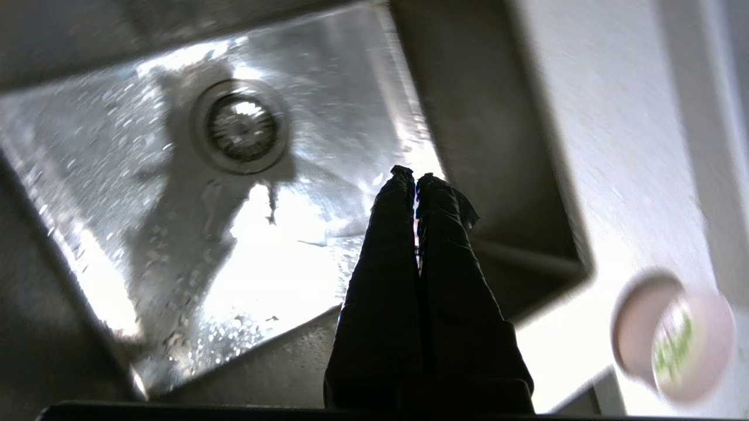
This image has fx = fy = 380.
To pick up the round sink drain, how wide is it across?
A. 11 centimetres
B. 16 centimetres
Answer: A.
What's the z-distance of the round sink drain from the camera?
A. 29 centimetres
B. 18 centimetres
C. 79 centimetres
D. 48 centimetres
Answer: D.
